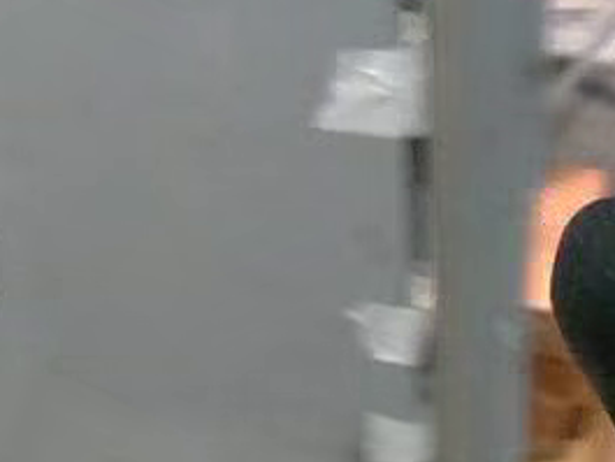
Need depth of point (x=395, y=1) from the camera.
About 0.293 m.
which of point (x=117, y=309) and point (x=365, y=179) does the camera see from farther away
Point (x=117, y=309) is more distant.
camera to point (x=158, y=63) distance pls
Around 0.328 m.
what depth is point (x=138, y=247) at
0.400 m.
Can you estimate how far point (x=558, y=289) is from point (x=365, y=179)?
Close to 0.240 m.
